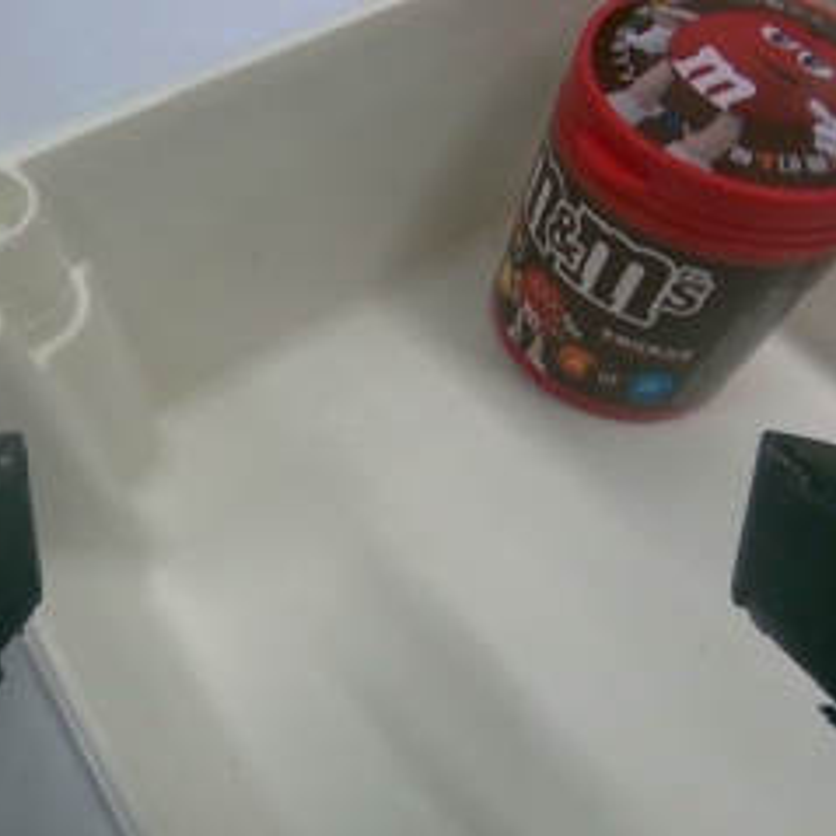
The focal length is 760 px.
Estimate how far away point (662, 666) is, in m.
0.157
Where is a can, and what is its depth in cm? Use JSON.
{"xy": [736, 145], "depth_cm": 12.9}
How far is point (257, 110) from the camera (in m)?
0.138
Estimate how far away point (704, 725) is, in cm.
15.2
